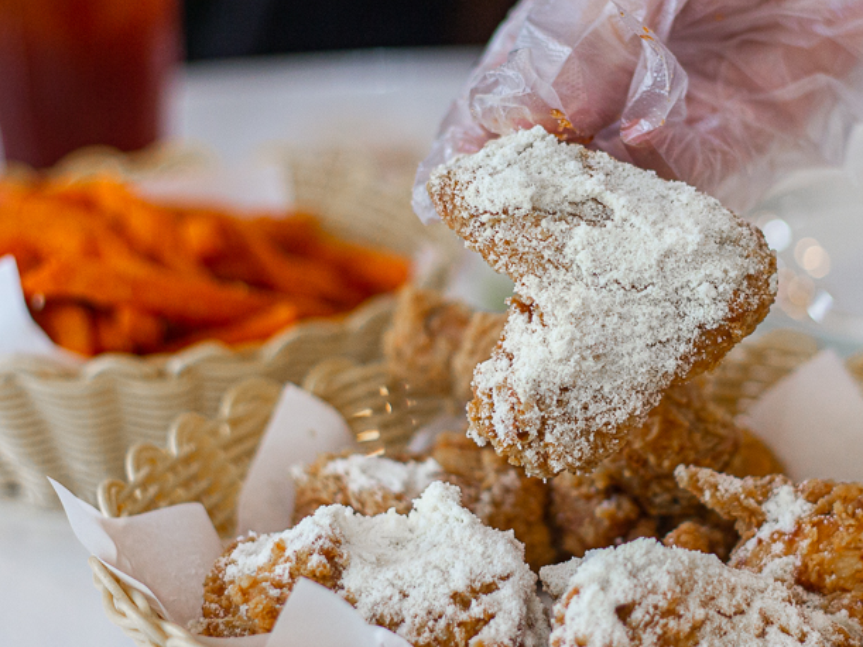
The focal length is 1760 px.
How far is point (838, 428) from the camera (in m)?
0.513
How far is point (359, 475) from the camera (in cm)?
47.1
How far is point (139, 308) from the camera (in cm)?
57.0
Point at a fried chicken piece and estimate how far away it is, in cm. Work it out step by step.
Pixel: (403, 592)
Edge pixels: (225, 553), (541, 623)
Span in pixels = sqrt((541 - 225)^2 + (623 - 553)^2) = 324 px
True span ≈ 7.7 cm
Distance = focal length * true span / span in pixels = 1760 * 7.7 / 324 = 41.8 cm
